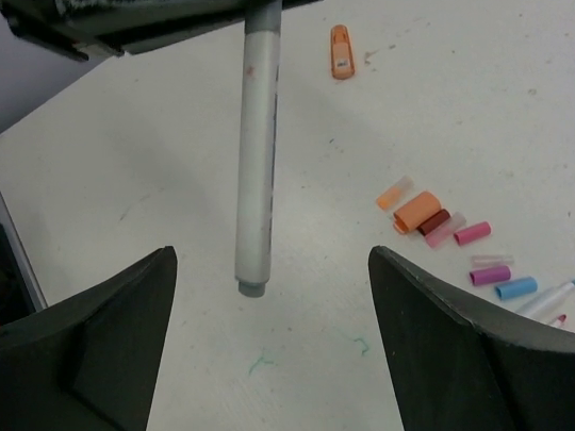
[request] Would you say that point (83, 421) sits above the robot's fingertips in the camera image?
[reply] No.
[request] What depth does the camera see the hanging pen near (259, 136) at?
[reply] It's about 0.139m away.
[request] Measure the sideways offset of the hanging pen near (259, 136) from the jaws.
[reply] Roughly 0.004m to the left.
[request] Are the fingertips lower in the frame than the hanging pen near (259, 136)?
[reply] Yes.
